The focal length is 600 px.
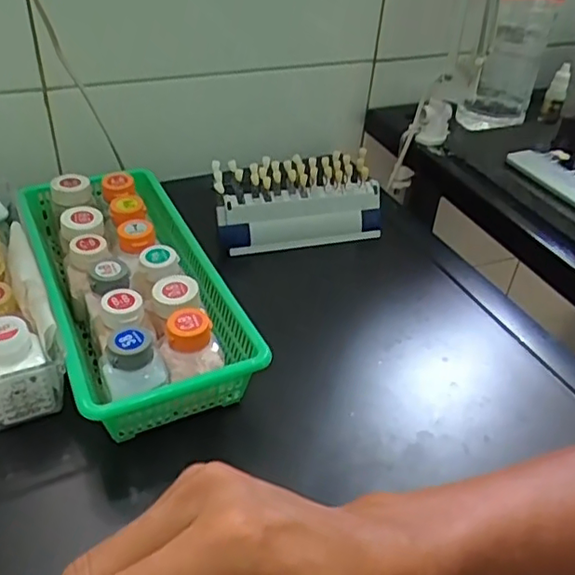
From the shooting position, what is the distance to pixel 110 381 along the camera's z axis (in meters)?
0.408

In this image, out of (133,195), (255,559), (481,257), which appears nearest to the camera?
(255,559)

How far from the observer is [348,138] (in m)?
0.884

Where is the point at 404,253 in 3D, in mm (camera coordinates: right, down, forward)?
(126, -37, 645)

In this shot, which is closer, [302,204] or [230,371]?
[230,371]

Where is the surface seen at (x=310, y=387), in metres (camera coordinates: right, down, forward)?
(0.019, 0.082, 0.490)

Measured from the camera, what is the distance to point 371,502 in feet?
0.902

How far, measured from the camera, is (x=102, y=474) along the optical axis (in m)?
0.410

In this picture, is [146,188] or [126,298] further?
[146,188]

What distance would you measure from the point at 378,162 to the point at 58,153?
0.401 meters

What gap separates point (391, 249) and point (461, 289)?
9.2cm

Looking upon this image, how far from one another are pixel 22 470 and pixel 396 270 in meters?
0.397

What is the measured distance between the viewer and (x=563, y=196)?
605 millimetres

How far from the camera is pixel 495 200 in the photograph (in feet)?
2.105

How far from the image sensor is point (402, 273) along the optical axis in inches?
24.90

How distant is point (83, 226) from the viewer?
20.21 inches

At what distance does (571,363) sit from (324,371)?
0.217 m

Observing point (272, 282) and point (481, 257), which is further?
point (481, 257)

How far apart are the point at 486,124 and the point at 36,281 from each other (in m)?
0.607

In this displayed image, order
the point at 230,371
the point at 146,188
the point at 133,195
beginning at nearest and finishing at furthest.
1. the point at 230,371
2. the point at 133,195
3. the point at 146,188

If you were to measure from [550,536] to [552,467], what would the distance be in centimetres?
5.4

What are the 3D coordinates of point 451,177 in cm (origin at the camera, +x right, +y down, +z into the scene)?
(18.8, -12.6, 68.3)

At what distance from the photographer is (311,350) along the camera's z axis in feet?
1.742
